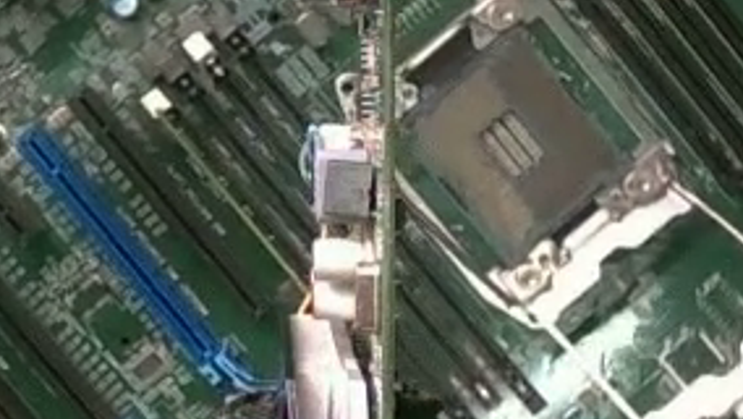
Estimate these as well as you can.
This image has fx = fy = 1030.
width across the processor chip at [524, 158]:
4.7 centimeters.
